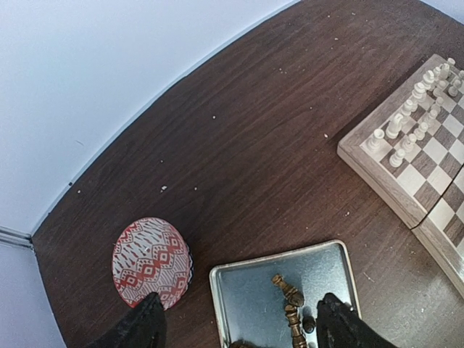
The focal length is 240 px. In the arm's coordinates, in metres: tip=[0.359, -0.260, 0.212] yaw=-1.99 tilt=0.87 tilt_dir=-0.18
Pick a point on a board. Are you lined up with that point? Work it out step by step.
Board: at (421, 190)
Going straight down, the gripper lands at: (284, 291)
Error right in the image ≈ 0.178 m
Error up in the image ≈ 0.099 m
Image right, in the arm's axes = (cos(yaw), sin(yaw)) = (cos(-1.99), sin(-1.99)) = (-0.407, -0.913)
Image up, in the arm's axes = (-sin(yaw), cos(yaw)) = (0.913, -0.407)
Move = error right · image right + error up · image up = 0.178 · (-0.407, -0.913) + 0.099 · (0.913, -0.407) = (0.018, -0.203) m
Goal = tip + move = (0.359, -0.260) + (0.018, -0.203) = (0.377, -0.463) m
Distance to move = √(0.018² + (-0.203)²) = 0.204 m
Lined up (within 0.02 m)? 0.204 ≥ 0.02, so no
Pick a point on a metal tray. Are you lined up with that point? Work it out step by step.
Metal tray: at (249, 304)
Going straight down, the gripper lands at: (284, 291)
Error right in the image ≈ -0.043 m
Error up in the image ≈ -0.016 m
Image right, in the arm's axes = (cos(yaw), sin(yaw)) = (cos(-1.99), sin(-1.99)) = (-0.407, -0.913)
Image up, in the arm's axes = (-sin(yaw), cos(yaw)) = (0.913, -0.407)
Move = error right · image right + error up · image up = -0.043 · (-0.407, -0.913) + (-0.016) · (0.913, -0.407) = (0.003, 0.046) m
Goal = tip + move = (0.359, -0.260) + (0.003, 0.046) = (0.362, -0.214) m
Distance to move = √(0.003² + 0.046²) = 0.046 m
Lined up (within 0.02 m)? 0.046 ≥ 0.02, so no
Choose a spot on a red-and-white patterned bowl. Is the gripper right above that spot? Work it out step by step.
Red-and-white patterned bowl: at (152, 261)
Going straight down, the gripper lands at: (284, 291)
Error right in the image ≈ -0.178 m
Error up in the image ≈ 0.034 m
Image right, in the arm's axes = (cos(yaw), sin(yaw)) = (cos(-1.99), sin(-1.99)) = (-0.407, -0.913)
Image up, in the arm's axes = (-sin(yaw), cos(yaw)) = (0.913, -0.407)
Move = error right · image right + error up · image up = -0.178 · (-0.407, -0.913) + 0.034 · (0.913, -0.407) = (0.103, 0.149) m
Goal = tip + move = (0.359, -0.260) + (0.103, 0.149) = (0.462, -0.111) m
Distance to move = √(0.103² + 0.149²) = 0.181 m
Lined up (within 0.02 m)? 0.181 ≥ 0.02, so no
